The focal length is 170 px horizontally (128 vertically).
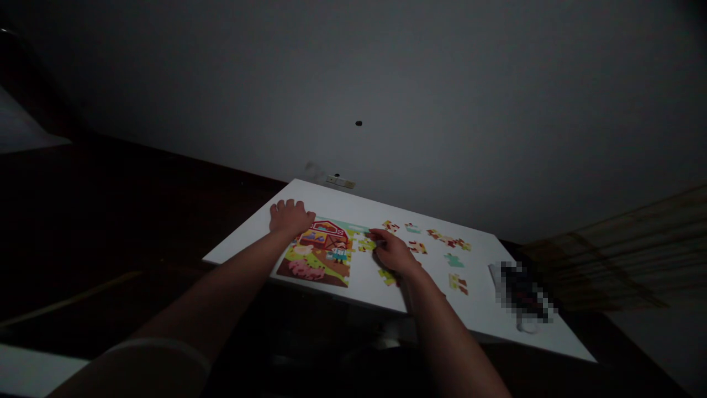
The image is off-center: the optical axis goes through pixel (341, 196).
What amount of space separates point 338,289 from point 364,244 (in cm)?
16.2

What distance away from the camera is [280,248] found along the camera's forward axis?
0.365 metres

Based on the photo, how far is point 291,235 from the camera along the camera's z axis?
40.4 cm

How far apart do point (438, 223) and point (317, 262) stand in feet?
1.761

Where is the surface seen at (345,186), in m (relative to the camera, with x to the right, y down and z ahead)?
(0.032, -0.116, 1.489)

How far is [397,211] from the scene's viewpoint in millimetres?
694

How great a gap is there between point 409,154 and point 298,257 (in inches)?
50.15

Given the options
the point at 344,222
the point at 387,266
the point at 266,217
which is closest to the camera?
the point at 387,266

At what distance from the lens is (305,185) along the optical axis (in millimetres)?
656

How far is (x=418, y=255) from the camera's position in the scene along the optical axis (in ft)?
1.656

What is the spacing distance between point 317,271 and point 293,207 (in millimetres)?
219

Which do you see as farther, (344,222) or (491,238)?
(491,238)

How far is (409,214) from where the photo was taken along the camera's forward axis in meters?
0.700

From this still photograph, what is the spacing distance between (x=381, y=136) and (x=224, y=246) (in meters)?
1.229

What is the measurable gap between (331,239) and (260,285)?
217 millimetres

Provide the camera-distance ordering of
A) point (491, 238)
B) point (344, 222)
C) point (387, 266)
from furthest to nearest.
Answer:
point (491, 238) > point (344, 222) > point (387, 266)

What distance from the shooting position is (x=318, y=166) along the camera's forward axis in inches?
52.34

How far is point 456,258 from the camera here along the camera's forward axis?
0.539 m

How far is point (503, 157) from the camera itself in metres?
1.328

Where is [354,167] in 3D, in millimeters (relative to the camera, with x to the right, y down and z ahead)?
(99, -303, 1362)

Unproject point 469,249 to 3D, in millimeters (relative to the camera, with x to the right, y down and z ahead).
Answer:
(444, 243, 594)

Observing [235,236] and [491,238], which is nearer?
[235,236]
